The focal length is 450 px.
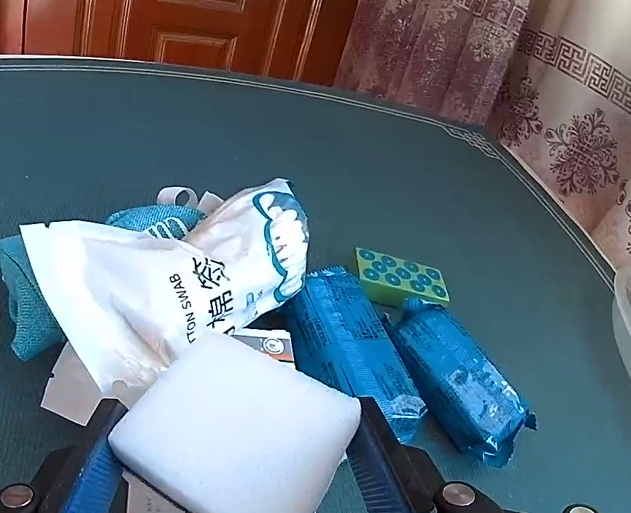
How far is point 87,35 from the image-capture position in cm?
79.5

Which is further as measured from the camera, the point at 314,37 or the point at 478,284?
the point at 314,37

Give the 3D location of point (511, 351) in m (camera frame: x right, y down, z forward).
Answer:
(0.130, 0.059, 0.271)

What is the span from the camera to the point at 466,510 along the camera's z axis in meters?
0.070

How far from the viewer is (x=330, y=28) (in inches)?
37.99

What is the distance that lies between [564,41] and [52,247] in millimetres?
677

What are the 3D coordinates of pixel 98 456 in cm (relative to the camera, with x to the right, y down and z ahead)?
(-4.6, 4.3, 8.2)

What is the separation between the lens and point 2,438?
5.06 inches

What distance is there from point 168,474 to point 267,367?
0.126 ft

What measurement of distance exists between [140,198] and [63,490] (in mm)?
223

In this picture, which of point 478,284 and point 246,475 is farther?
point 478,284

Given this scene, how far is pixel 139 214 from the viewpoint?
0.185 meters

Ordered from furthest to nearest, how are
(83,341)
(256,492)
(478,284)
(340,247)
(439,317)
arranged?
(478,284) > (340,247) > (439,317) > (83,341) > (256,492)

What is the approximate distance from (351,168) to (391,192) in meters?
0.040

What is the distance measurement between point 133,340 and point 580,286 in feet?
1.327

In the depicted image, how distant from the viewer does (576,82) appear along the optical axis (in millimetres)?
528

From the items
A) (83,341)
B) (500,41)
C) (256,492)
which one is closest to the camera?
(256,492)

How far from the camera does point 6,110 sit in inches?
11.81

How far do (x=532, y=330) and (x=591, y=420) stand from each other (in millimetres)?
79

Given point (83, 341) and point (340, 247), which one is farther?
point (340, 247)

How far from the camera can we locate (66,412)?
13.2cm

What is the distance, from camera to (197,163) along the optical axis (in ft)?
1.033

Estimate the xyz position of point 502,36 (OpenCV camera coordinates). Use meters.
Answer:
(0.290, -0.328, 0.575)
